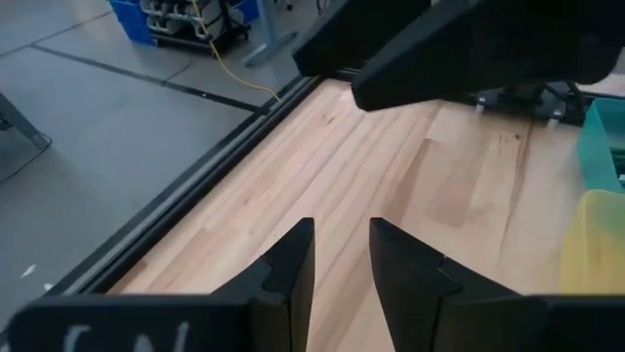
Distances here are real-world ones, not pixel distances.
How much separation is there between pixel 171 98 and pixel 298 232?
2.856m

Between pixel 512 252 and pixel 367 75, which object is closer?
pixel 367 75

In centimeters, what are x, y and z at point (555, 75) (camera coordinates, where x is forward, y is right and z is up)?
(10.3, 7.9, 3.4)

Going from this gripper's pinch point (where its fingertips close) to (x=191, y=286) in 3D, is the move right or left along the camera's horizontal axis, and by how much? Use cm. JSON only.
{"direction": "left", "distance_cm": 15.8}

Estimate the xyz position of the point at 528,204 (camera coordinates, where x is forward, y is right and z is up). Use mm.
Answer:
(400, 273, -33)

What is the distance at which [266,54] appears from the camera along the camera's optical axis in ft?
9.675

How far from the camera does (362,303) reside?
0.337 meters

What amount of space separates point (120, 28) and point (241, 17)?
1899mm

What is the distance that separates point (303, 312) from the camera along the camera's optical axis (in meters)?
0.078

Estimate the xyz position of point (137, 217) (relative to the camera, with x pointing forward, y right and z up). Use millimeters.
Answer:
(1714, -971, -210)

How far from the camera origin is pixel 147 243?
417mm

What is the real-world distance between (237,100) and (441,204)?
7.476ft

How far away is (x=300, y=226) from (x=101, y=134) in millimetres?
2765

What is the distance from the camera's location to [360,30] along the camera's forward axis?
0.121m

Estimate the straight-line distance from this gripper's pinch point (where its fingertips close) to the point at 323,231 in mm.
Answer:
303

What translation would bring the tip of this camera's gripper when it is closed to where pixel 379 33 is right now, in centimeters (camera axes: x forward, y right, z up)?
(1.8, 1.6, 7.8)

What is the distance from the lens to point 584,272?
11.01 inches

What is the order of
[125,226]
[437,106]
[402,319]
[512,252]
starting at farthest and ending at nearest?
[125,226] > [437,106] > [512,252] > [402,319]

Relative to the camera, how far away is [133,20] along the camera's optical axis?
133.60 inches

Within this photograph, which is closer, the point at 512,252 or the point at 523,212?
the point at 512,252

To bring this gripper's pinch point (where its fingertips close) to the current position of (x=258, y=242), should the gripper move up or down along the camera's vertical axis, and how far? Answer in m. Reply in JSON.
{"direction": "down", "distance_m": 0.062}

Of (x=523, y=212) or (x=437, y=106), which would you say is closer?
(x=523, y=212)

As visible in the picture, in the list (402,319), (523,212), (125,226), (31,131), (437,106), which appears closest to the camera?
(402,319)

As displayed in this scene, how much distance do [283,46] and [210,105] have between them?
42.12 inches

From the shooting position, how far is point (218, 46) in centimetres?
302.0

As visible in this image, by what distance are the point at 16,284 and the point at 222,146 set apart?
1.235 metres

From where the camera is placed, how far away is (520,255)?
353mm
